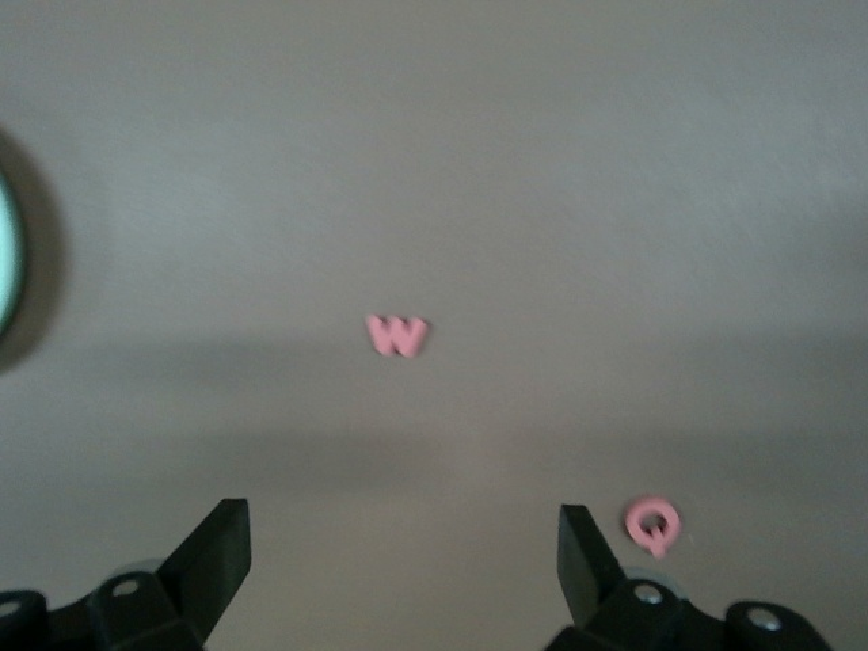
In the wrist view, how should the gripper be shifted to sit in line with the mint green plate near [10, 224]? Use millimetres. Digits only. Count right and up as positive. (-264, 115)
How far to go forward till I'm level with the mint green plate? Use millimetres. Digits only. 179
